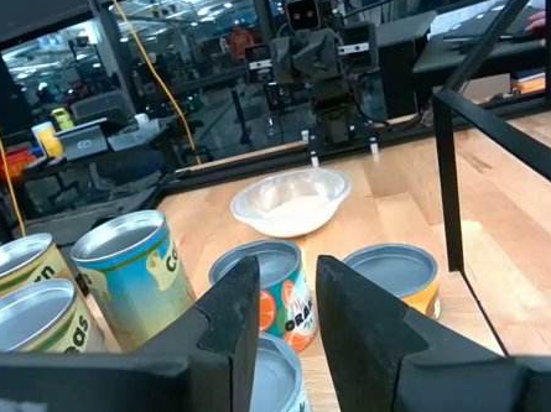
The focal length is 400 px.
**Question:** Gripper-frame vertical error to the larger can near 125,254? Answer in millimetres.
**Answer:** 67 millimeters down

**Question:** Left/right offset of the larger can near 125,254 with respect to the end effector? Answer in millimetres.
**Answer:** 91 millimeters to the left

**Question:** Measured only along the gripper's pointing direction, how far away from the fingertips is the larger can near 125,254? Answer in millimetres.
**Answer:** roughly 138 millimeters

